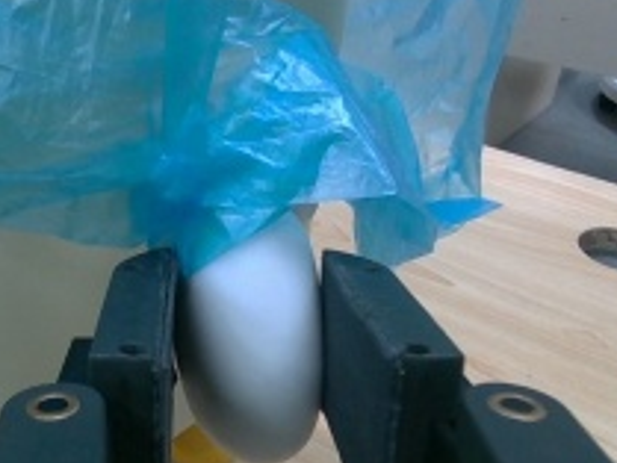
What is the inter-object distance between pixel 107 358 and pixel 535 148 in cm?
192.1

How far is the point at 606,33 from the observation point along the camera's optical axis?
1456 millimetres

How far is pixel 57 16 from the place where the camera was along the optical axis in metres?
0.116

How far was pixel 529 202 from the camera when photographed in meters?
0.490

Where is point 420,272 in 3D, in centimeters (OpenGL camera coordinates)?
(6.6, -2.6, -41.1)

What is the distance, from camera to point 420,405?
0.078m

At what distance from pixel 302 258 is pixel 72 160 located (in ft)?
0.153

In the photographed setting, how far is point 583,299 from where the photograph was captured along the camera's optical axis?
39.9cm

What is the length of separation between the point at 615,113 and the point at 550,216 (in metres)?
1.784

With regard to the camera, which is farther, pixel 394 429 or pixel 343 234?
pixel 343 234

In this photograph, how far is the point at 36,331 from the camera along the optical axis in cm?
18.7

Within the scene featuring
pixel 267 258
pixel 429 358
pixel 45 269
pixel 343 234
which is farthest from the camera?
pixel 343 234

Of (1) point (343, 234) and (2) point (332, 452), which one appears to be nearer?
(2) point (332, 452)

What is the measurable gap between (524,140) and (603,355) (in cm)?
164.3

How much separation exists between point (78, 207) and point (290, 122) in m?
0.045

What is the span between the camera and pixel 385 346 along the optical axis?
8.0 cm

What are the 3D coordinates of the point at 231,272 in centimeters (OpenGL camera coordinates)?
(-1.2, -0.7, -10.0)

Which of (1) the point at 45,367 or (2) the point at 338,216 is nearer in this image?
(1) the point at 45,367

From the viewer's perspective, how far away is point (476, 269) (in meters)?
0.416

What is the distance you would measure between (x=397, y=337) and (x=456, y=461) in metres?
0.015

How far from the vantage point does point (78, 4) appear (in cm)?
11.3

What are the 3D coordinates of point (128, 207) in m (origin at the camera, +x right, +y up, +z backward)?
(-0.034, 0.005, -0.119)

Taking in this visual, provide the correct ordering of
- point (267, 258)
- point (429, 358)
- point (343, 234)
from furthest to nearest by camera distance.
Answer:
point (343, 234)
point (267, 258)
point (429, 358)
